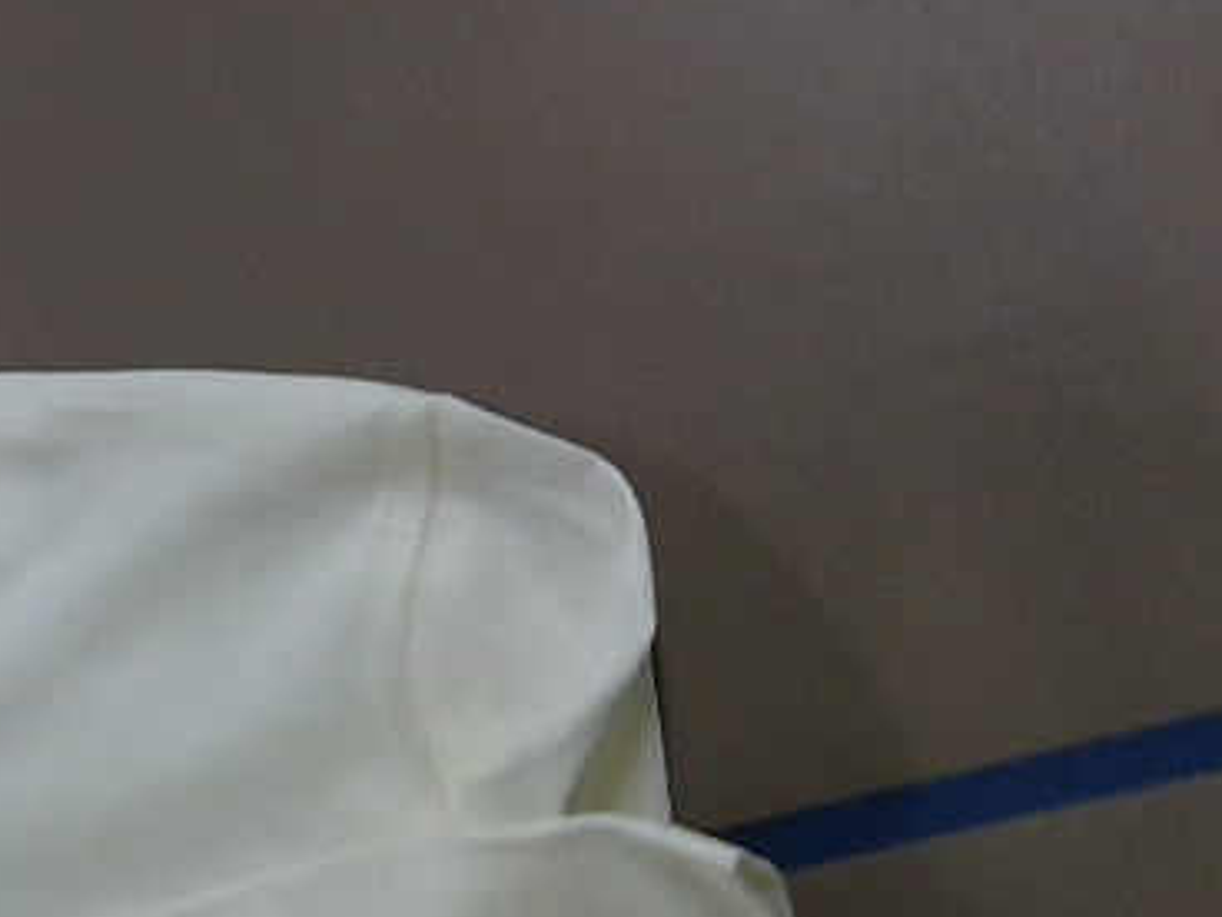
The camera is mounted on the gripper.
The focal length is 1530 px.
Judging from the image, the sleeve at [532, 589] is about 2.9 inches long.
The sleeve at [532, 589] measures 1.9 inches across.
